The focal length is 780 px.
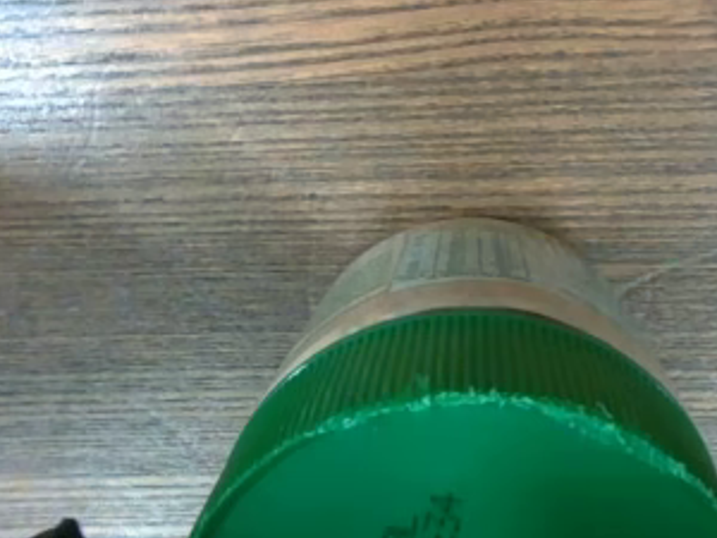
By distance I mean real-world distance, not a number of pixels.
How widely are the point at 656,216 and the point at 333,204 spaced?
0.06m

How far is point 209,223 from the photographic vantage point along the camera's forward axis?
160mm

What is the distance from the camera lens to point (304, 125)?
15.2 centimetres

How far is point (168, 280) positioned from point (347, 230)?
39 millimetres

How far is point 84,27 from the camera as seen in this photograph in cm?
15.4

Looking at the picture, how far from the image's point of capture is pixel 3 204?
165mm

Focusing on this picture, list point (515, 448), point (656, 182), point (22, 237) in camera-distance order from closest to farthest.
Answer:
point (515, 448)
point (656, 182)
point (22, 237)

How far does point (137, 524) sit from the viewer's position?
18.1 cm

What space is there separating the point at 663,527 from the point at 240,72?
0.11 m

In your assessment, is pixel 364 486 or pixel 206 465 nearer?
pixel 364 486

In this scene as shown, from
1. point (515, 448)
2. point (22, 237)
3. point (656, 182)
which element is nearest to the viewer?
point (515, 448)

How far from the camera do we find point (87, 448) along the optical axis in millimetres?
178

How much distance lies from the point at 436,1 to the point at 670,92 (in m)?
0.05

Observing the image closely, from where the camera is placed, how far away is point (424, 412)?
0.239ft

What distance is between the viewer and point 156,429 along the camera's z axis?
17.4 centimetres

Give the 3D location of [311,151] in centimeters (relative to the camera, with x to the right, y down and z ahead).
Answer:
(-0.8, -2.3, 15.3)

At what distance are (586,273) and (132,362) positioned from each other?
3.79 inches

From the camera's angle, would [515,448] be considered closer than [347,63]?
Yes

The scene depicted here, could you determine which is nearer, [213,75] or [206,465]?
[213,75]

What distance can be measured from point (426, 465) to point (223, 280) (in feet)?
0.32

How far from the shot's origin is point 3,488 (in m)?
0.18

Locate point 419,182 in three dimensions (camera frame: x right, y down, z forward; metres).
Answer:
(0.012, -0.017, 0.152)

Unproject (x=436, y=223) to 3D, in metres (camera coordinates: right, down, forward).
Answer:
(0.016, -0.009, 0.153)
